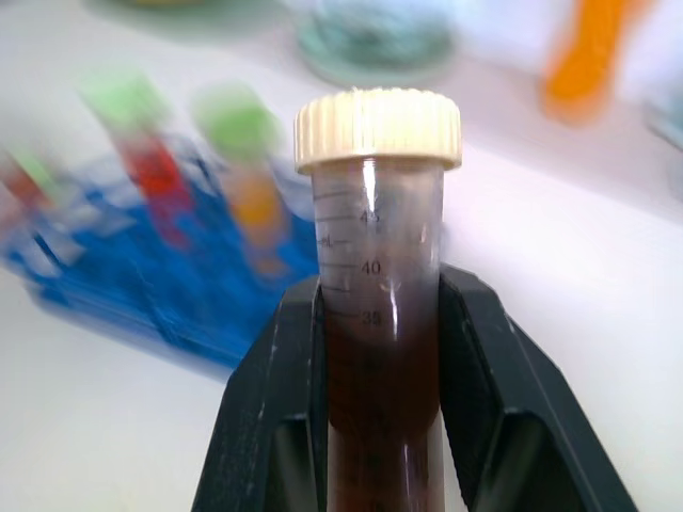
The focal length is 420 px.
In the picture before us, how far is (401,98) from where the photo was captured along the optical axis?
0.073m

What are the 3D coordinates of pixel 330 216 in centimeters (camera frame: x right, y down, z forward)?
(-0.1, -0.8, 8.0)

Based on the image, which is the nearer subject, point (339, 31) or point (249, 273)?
point (249, 273)

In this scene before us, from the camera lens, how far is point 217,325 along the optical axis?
0.220 metres

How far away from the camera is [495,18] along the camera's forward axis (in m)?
0.486

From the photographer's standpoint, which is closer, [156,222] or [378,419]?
[378,419]

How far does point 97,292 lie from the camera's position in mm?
232

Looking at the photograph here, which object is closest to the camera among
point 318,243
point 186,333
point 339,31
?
point 318,243

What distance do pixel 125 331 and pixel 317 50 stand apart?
37.3 centimetres

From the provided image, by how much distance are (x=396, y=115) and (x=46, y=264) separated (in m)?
0.249

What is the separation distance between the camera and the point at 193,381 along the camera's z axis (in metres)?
0.244

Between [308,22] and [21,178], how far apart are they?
0.371 m

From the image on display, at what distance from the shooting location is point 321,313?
0.082 meters

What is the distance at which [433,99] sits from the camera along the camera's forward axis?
0.076 metres

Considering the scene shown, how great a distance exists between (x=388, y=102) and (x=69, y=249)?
245 millimetres

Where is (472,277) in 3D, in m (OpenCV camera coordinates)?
(0.027, 0.004, 0.084)

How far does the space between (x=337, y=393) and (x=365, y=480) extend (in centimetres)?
1.8

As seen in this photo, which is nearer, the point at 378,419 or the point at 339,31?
the point at 378,419

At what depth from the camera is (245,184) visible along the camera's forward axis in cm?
21.8

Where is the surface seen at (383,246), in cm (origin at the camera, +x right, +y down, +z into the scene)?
(0.9, -0.2, 7.6)

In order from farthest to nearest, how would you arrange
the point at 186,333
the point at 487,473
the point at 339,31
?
the point at 339,31
the point at 186,333
the point at 487,473

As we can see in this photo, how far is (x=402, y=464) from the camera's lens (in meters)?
0.082

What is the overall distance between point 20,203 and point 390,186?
34.7 cm
